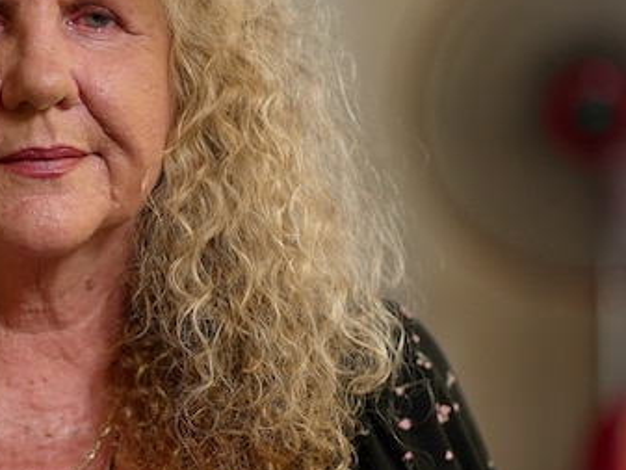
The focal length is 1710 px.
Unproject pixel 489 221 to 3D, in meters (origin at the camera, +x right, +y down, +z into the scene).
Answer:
(0.30, -0.02, 2.97)

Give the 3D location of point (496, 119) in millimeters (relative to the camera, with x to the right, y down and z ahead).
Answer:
(310, -196, 2938)

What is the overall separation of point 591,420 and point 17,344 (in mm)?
2438

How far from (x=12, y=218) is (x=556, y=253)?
5.62ft

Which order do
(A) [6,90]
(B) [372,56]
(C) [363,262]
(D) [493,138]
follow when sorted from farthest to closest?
(B) [372,56]
(D) [493,138]
(C) [363,262]
(A) [6,90]

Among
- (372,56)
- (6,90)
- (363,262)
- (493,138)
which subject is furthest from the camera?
(372,56)

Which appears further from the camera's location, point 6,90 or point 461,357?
point 461,357

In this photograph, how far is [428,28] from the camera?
3582 mm

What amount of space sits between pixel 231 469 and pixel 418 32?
7.85ft

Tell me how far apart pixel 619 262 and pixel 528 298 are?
90 centimetres

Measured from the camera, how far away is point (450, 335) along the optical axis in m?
3.85

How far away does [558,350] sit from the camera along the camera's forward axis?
12.7 ft

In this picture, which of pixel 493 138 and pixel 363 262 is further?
pixel 493 138

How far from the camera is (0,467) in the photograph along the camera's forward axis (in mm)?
1472

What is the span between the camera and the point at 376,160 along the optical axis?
187cm

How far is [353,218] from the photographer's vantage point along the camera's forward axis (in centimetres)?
163

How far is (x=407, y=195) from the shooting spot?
3.80 meters

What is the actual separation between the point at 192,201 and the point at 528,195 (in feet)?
4.95

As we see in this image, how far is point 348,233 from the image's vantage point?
161 centimetres

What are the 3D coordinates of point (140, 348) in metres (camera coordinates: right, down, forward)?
(-0.16, 0.10, 1.54)

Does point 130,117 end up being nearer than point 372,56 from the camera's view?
Yes

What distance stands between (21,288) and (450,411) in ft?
1.35

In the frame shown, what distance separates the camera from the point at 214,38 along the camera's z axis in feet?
4.91
